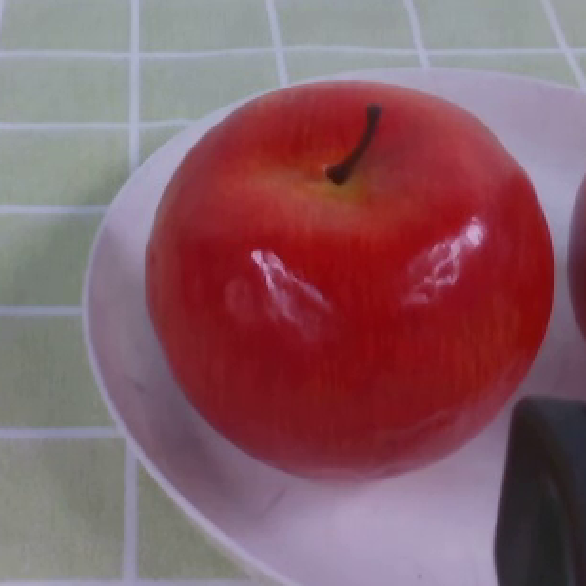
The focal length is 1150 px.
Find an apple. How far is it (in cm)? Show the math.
Position in the image: (349, 263)
Edges: (147, 279), (554, 279)
Size in pixels = 554 - 147 = 407 px
Real size ≈ 7.9 cm
Depth = focal length × real size / size in pixels = 1150 × 7.9 / 407 = 22.3 cm
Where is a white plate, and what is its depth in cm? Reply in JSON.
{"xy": [387, 558], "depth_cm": 23.9}
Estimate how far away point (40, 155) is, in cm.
34.5
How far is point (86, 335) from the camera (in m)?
0.271
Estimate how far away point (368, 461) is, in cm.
22.0
